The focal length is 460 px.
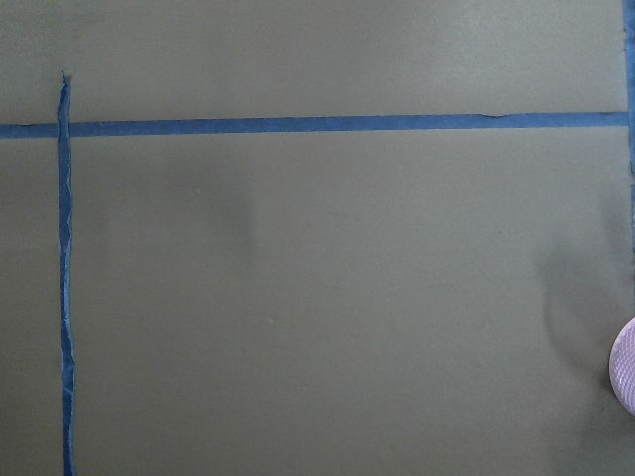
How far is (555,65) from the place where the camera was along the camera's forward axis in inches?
12.81

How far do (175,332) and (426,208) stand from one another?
195mm

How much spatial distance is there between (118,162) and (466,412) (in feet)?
0.978

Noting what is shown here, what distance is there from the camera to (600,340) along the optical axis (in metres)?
0.323

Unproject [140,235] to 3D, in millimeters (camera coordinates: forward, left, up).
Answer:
(320, 123, 4)

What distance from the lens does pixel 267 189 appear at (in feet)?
1.055

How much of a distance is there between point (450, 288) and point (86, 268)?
0.831 ft

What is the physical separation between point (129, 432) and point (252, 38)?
287mm

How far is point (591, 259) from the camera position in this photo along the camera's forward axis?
324 millimetres

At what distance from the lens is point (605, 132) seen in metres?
0.325

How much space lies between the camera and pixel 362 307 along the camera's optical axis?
321 mm

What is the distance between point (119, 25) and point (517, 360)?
364mm

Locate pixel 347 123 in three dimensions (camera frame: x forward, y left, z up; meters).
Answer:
(0.323, -0.021, 0.082)

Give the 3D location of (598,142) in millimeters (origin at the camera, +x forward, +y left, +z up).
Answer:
(325, -198, 70)

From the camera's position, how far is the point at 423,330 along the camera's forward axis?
1.055 feet

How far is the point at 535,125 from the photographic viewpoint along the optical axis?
1.065ft

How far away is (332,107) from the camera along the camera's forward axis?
0.323 m

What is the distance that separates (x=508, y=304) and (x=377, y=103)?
0.168 meters
